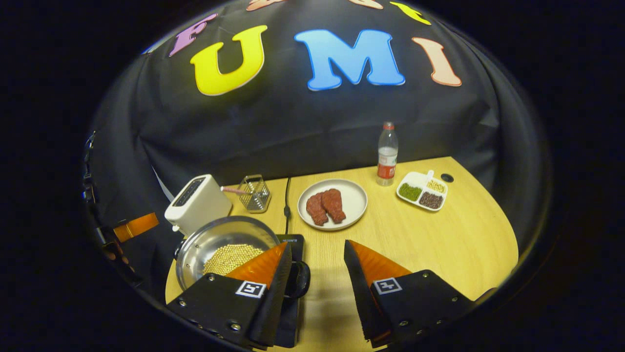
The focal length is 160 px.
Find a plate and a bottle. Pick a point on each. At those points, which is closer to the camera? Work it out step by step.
Plate: pixel (352, 192), depth ≈ 50.2 cm
Bottle: pixel (387, 143), depth ≈ 41.7 cm
Compare the depths: 41.7 < 50.2
Closer to the camera: bottle
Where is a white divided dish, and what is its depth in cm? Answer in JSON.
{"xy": [415, 179], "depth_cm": 46.9}
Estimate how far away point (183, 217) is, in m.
0.288
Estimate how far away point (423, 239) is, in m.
0.298
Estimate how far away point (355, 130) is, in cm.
52.6
